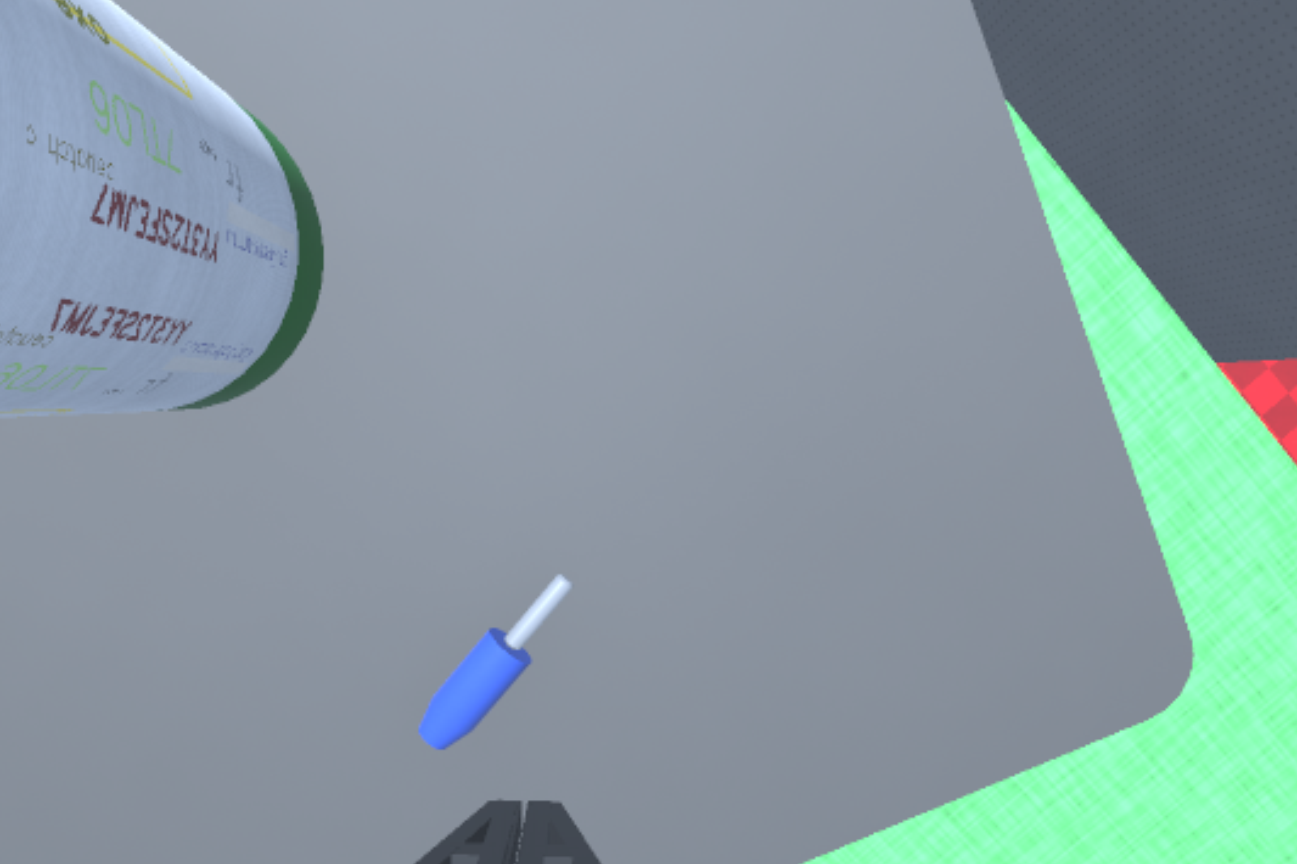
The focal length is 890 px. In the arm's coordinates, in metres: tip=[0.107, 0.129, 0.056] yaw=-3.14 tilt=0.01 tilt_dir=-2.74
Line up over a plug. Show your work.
Plug: pixel (485, 672)
Going straight down, the gripper lands at: (543, 711)
Offset right in the picture ≈ -0.011 m
Offset up in the picture ≈ 0.012 m
Picture right, in the arm's axes = (cos(yaw), sin(yaw)) = (cos(-3.14), sin(-3.14)) = (-1.000, -0.002)
Picture up, in the arm's axes = (-sin(yaw), cos(yaw)) = (0.002, -1.000)
Move = offset right × picture right + offset up × picture up = -0.011 × (-1.000, -0.002) + 0.012 × (0.002, -1.000) = (0.011, -0.012) m
Target = tip + move = (0.107, 0.129) + (0.011, -0.012) = (0.118, 0.117) m
Distance to move = √(0.011² + (-0.012)²) = 0.016 m
Already lined up (within 0.02 m)? 0.016 < 0.02, so yes
